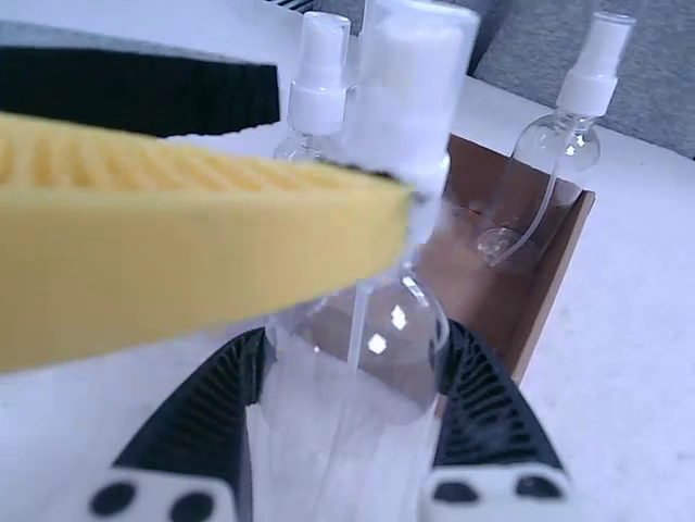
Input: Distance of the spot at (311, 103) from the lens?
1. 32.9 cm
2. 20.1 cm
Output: 2
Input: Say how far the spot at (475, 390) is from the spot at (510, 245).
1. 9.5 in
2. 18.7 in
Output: 1
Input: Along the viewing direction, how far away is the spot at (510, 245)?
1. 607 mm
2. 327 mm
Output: 2
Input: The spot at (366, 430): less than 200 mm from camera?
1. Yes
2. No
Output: 1
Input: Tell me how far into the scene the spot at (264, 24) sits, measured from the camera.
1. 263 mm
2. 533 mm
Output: 2
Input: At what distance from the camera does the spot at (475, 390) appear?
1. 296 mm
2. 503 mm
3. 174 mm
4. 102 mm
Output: 4
